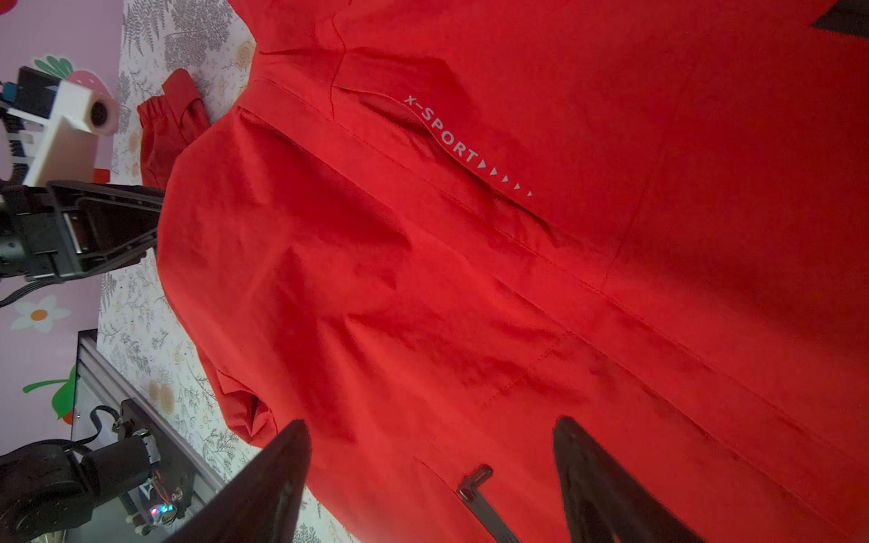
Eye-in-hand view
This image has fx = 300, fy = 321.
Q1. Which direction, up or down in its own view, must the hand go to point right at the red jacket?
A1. up

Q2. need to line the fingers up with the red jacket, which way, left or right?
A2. right

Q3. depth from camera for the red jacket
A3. 18.1 centimeters

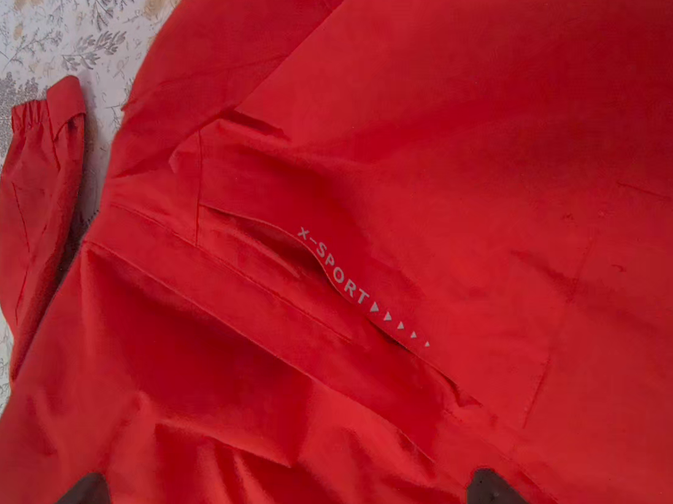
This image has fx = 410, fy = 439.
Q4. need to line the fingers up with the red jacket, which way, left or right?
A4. right

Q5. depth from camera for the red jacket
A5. 21.5 centimeters

